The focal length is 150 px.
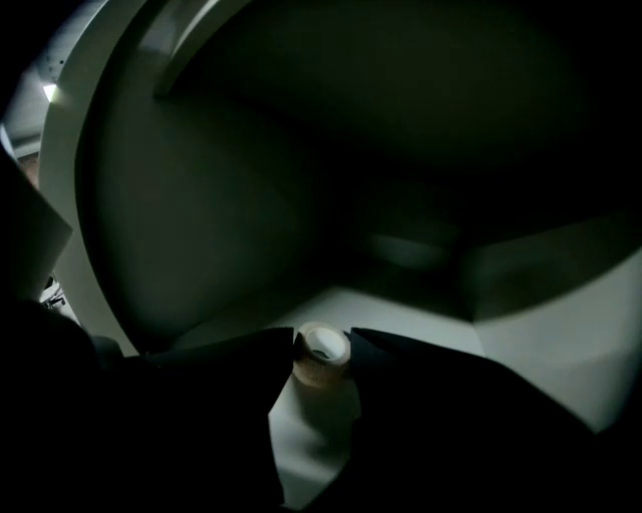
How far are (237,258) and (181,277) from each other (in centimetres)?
6.0

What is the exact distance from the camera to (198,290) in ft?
0.38

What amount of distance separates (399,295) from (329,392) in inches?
7.06

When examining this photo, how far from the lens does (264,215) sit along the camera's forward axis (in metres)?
0.17

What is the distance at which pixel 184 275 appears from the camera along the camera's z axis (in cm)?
10.0

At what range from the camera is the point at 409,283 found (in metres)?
0.26

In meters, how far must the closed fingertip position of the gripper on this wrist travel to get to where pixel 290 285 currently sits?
0.12

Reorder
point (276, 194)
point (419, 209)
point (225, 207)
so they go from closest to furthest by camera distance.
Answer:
point (225, 207), point (276, 194), point (419, 209)

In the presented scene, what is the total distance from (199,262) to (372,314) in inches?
7.54

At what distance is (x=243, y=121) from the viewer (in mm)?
105

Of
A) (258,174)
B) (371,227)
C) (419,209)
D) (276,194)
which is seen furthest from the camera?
(371,227)

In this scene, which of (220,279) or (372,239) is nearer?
(220,279)

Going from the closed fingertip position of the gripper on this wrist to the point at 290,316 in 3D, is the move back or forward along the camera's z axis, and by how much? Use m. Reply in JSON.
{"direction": "forward", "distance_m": 0.050}

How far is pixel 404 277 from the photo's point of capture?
11.18 inches

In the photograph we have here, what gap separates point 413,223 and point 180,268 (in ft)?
1.26

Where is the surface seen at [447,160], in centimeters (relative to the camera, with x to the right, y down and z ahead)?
(17.0, -12.7, 14.8)

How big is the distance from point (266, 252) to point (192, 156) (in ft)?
0.44

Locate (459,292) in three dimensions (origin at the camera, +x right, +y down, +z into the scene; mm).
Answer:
(246, 66, 209)

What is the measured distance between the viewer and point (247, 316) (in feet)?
0.48

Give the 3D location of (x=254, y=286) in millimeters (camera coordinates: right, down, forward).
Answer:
(-86, 40, 185)

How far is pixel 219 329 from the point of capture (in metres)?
0.12

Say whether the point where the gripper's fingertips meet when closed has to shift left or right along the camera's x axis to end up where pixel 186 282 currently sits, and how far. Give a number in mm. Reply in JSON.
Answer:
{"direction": "left", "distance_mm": 107}

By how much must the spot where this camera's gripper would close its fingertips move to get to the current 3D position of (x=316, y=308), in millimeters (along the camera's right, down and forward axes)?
(2, 10, 68)

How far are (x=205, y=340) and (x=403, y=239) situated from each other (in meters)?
0.38

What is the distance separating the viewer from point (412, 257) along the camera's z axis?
1.041ft

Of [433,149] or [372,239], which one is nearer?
[433,149]

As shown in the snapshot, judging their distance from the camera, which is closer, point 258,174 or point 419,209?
point 258,174
